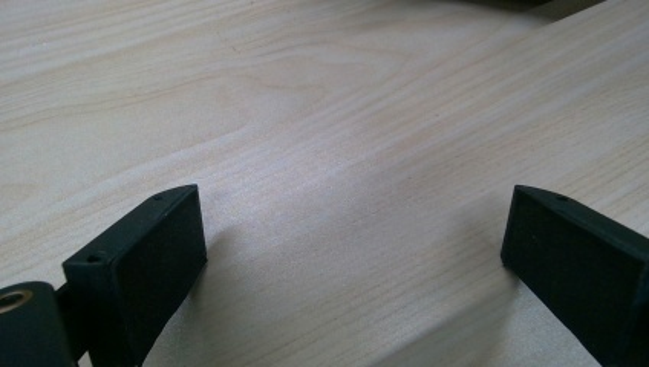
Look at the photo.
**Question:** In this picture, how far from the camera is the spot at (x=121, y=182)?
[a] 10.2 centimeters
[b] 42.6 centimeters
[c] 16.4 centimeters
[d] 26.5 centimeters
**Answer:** a

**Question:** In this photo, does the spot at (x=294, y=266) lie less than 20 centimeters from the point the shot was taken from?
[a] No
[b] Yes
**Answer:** b

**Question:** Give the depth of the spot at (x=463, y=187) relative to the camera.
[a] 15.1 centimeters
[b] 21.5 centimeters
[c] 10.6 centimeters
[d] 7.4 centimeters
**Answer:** c

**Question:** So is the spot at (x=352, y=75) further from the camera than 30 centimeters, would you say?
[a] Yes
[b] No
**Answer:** b

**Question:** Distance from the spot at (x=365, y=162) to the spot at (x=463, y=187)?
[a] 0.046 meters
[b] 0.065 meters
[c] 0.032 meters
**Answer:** c

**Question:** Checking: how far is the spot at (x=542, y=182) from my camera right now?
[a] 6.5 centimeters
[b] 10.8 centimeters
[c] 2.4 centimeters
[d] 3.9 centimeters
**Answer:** b

